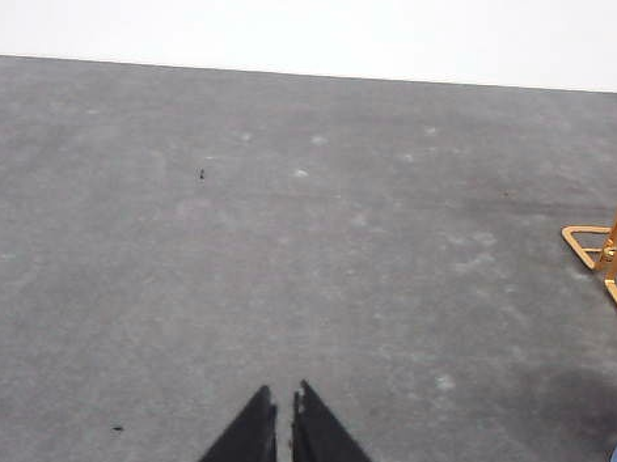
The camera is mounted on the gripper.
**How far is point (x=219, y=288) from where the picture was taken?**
33.9 cm.

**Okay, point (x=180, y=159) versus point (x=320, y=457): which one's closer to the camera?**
Point (x=320, y=457).

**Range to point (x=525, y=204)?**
46.0 cm.

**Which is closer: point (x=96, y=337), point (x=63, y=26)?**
Point (x=96, y=337).

